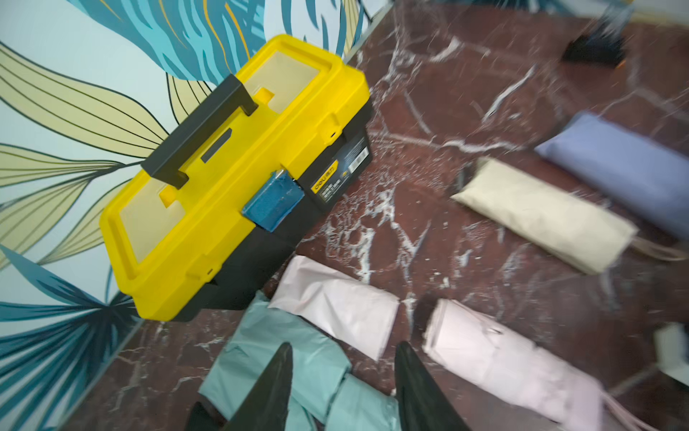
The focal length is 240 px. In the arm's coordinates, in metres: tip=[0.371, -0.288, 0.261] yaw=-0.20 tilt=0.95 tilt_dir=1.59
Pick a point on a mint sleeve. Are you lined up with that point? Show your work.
Mint sleeve: at (269, 324)
Spot straight below the gripper: (401, 341)
Offset right in the picture ~ -0.182 m
Offset up in the picture ~ 0.022 m
Picture right, in the arm's axes = (cos(yaw), sin(yaw)) = (cos(-0.20), sin(-0.20)) = (0.980, -0.199)
Picture up, in the arm's axes = (-sin(yaw), cos(yaw)) = (0.199, 0.980)
Move = offset right * picture right + offset up * picture up = -0.182 * (0.980, -0.199) + 0.022 * (0.199, 0.980) = (-0.174, 0.058) m
New position = tip + move = (0.371, -0.288) + (-0.174, 0.058) = (0.197, -0.230) m
Length of the move = sqrt((-0.174)**2 + 0.058**2) = 0.183 m
Lined up (within 0.02 m)? 0.183 >= 0.02, so no
